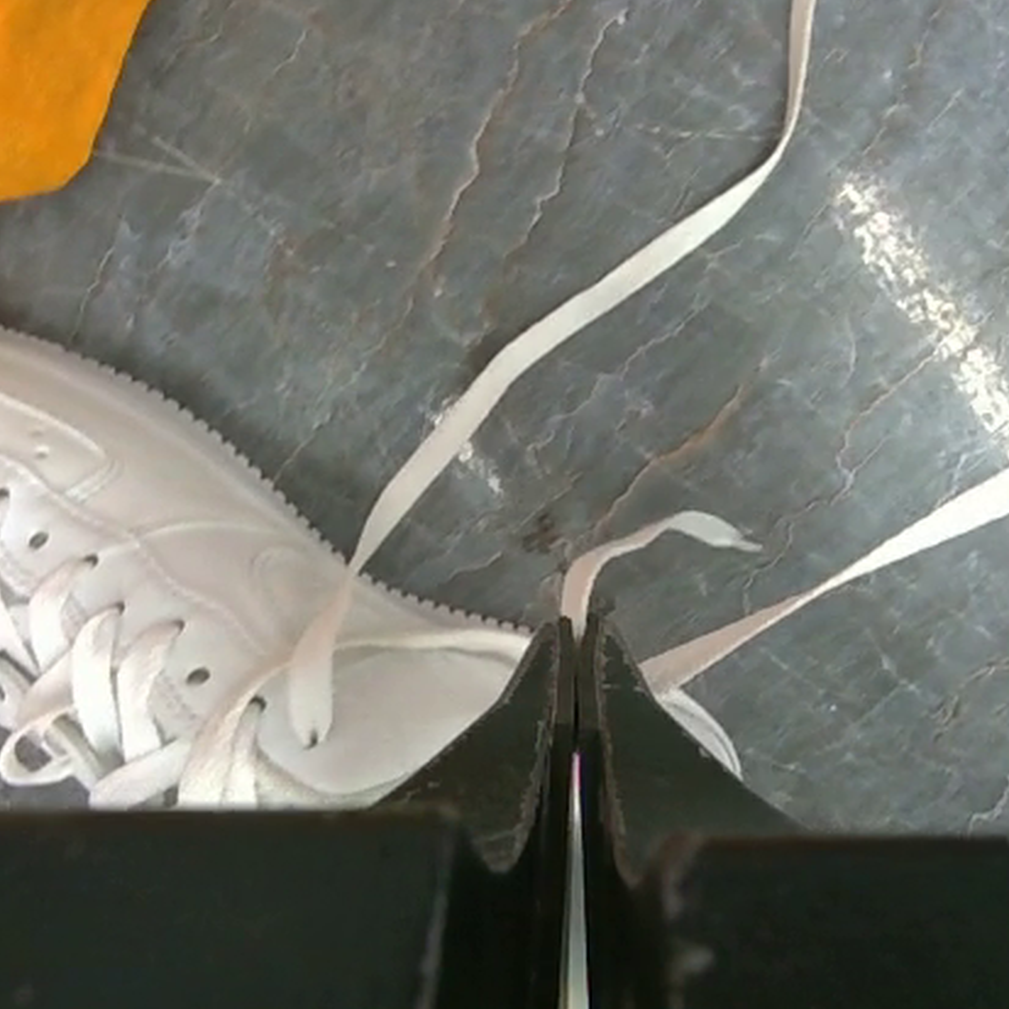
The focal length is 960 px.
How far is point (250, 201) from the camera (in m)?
0.258
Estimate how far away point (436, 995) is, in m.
0.034
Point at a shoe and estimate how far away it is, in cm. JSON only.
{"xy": [20, 519], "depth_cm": 20.5}
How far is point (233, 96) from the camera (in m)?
0.252
